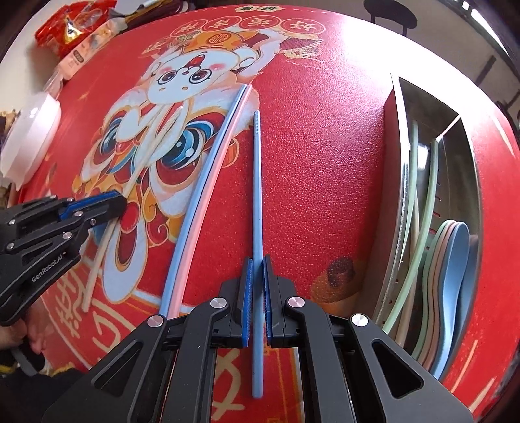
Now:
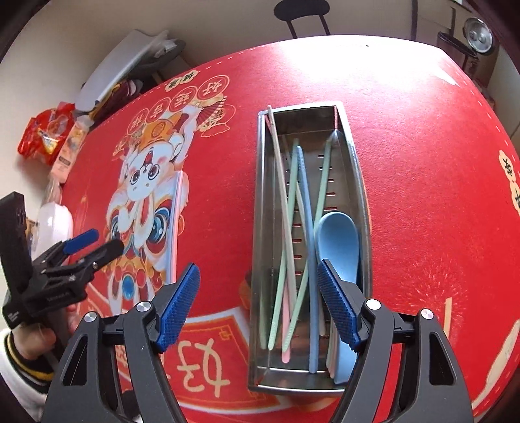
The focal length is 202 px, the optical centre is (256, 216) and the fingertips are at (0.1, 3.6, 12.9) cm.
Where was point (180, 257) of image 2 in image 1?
[217, 203]
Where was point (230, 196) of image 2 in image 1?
[323, 141]
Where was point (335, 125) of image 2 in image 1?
[446, 130]
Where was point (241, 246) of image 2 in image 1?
[336, 222]
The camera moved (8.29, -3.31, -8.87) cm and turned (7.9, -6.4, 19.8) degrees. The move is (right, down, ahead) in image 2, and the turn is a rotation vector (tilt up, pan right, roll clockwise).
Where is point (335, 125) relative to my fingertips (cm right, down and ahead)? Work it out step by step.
Same point in image 1: (446, 130)
Lens distortion: too large to triangulate
Estimated depth ≈ 21.2 cm
Right of the camera ≈ 9.6 cm
Down from the camera ≈ -10.9 cm
From the fingertips = (right, down, depth) - fingertips = (9.6, -10.9, 21.2) - (0.1, 3.6, 12.9) = (9.5, -14.5, 8.3) cm
Between the fingers? no
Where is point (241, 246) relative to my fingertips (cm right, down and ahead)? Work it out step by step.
Same point in image 1: (336, 222)
Lens distortion: small
With the camera's turn undone = (336, 222) rotated by (-7.9, 6.4, -19.8) degrees = (365, 217)
Parallax in x = 365 - 241 = 124 px
Pixels from centre = 365 - 256 = 109 px
Depth = (focal length · move right - pixels from centre · move ahead) / parallax = (202 · 8.29 - 109 · (-8.87)) / 124 = (1674.58 - (-966.83)) / 124 = 2641.41 / 124 = 21.3 cm
Right of the camera = (x - centre x) · depth / focal length = (241 - 256) · 21.3 / 202 = -1.6 cm
Down from the camera = (y - centre y) · depth / focal length = (246 - 216) · 21.3 / 202 = 3.2 cm
From the fingertips = (right, down, depth) - fingertips = (-1.6, 3.2, 21.3) - (0.1, 3.6, 12.9) = (-1.7, -0.4, 8.4) cm
Between the fingers? no
